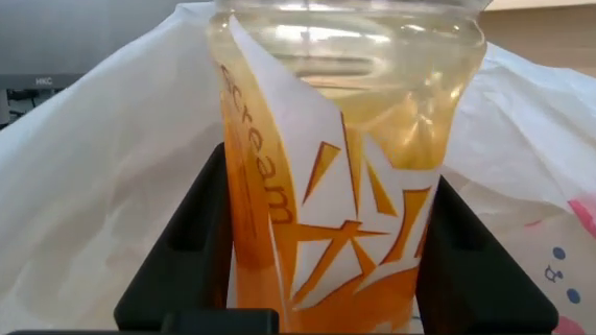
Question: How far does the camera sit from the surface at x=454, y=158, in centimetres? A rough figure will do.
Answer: 20cm.

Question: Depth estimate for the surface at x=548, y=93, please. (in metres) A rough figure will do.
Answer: 0.18m.

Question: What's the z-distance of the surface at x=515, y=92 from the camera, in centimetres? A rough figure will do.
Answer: 19cm.

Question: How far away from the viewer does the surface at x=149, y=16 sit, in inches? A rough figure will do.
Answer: 13in.

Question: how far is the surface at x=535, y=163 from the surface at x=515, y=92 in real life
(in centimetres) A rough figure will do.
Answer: 4cm.

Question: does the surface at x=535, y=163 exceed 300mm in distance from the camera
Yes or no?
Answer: No.

